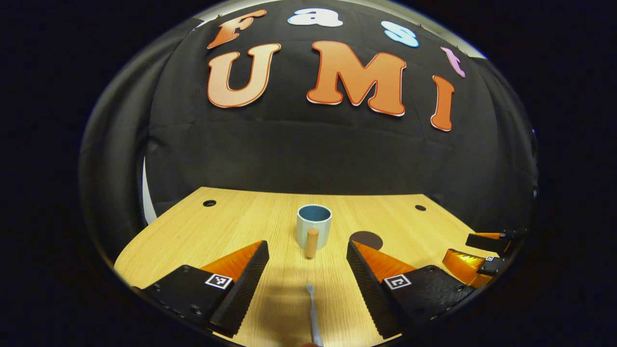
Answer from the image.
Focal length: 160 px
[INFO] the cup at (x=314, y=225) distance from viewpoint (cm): 31
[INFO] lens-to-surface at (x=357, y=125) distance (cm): 48
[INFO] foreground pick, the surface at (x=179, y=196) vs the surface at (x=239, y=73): surface at (x=239, y=73)
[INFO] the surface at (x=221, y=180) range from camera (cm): 59
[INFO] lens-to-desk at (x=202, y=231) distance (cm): 35
